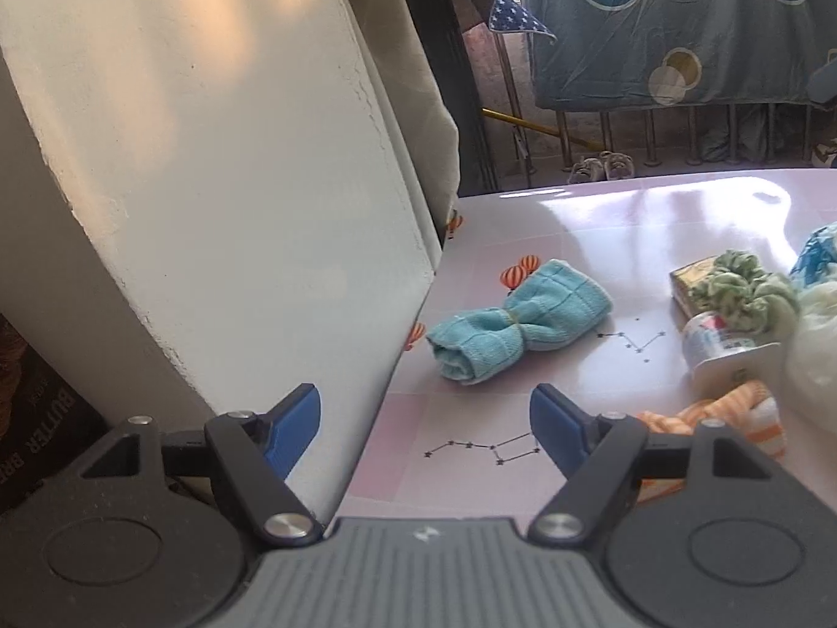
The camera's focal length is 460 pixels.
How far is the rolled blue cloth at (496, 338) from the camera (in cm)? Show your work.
Actual size ≈ 14.7 cm
Opposite edges: (439, 371), (596, 281)
Size in the image = √((596 − 439)² + (371 − 281)²) = 181 px
Distance = focal length × actual size / size in the image = 460 × 14.7 / 181 = 37.4 cm
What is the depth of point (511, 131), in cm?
148.0
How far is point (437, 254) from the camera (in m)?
0.502
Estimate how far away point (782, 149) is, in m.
1.132
